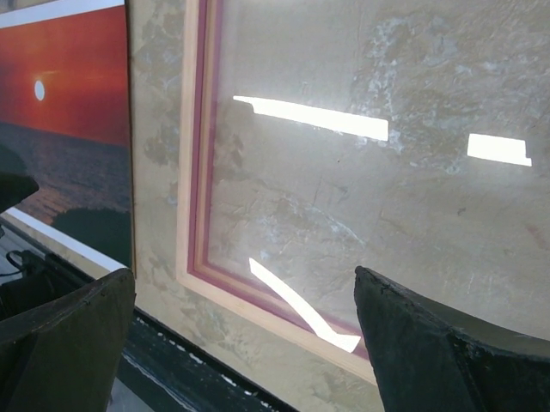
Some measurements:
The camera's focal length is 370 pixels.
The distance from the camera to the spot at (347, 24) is 230 mm.
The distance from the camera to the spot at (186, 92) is 305 mm.
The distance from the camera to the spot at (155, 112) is 344 mm.
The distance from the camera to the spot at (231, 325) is 332 mm.
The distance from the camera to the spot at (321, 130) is 252 mm.
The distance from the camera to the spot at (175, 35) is 313 mm.
